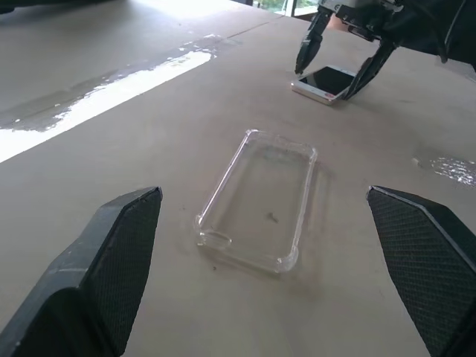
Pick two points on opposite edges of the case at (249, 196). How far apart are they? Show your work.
Real span ≈ 5.8 cm
Endpoints: (217, 187), (305, 213)
Apparent span = √((305 - 217)² + (213 - 187)²) = 92 px
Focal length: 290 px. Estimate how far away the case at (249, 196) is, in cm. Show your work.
Distance = focal length · real span / apparent span = 290 · 5.8 / 92 = 18.3 cm
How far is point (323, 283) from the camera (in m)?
0.146
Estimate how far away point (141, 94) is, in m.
0.263
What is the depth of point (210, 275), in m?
0.143
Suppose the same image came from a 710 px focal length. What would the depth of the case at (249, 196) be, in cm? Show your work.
Distance = focal length · real span / apparent span = 710 · 5.8 / 92 = 44.8 cm
